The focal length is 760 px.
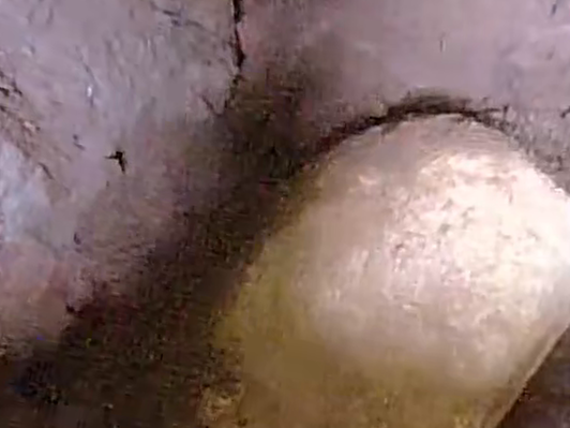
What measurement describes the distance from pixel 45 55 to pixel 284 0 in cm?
18.2

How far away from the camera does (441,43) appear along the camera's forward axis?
583 mm

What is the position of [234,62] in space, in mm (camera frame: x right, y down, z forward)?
(-34, -99, 505)

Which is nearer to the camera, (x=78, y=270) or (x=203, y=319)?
(x=78, y=270)

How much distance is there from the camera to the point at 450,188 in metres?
0.49

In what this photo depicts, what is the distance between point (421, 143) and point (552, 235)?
0.10 m

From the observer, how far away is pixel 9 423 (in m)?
0.47

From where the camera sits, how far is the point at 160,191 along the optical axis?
50.3 cm

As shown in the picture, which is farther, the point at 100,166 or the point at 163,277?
the point at 163,277

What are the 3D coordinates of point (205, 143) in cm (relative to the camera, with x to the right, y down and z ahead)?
(-5.3, -4.7, 50.6)

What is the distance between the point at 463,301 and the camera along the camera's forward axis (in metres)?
0.47

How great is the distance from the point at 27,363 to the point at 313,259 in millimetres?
196

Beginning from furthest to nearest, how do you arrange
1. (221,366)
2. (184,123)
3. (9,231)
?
(221,366) → (184,123) → (9,231)

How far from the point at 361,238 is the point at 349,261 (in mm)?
17

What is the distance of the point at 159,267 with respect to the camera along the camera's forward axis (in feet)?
1.71

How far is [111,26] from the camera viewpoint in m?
0.45

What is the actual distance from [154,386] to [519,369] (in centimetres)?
24.9

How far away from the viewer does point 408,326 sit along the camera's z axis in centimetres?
48.4

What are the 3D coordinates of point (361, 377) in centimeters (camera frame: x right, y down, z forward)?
(5.0, 10.7, 49.5)

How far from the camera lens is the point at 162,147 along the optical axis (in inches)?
19.39

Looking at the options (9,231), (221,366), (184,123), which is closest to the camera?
(9,231)

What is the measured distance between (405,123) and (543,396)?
26.8 cm

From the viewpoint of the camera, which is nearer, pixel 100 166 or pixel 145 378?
pixel 100 166
